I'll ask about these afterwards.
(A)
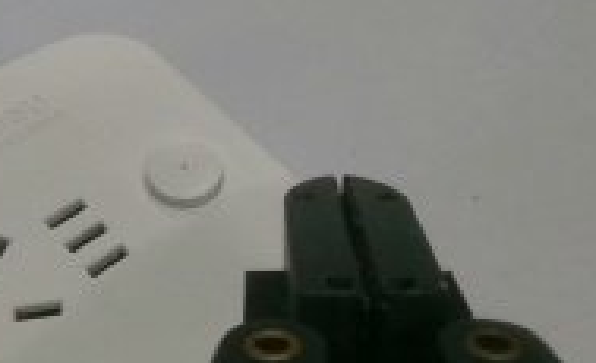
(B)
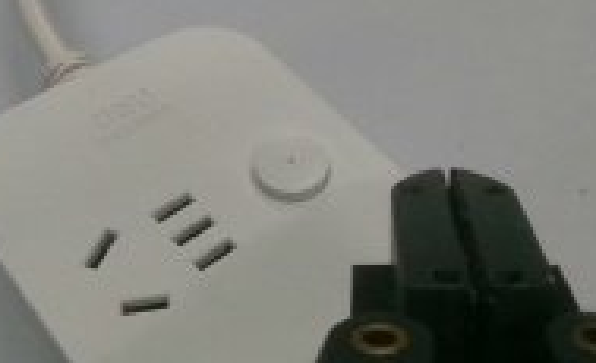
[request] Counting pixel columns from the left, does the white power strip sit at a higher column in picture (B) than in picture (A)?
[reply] yes
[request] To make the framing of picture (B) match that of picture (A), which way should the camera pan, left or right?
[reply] right
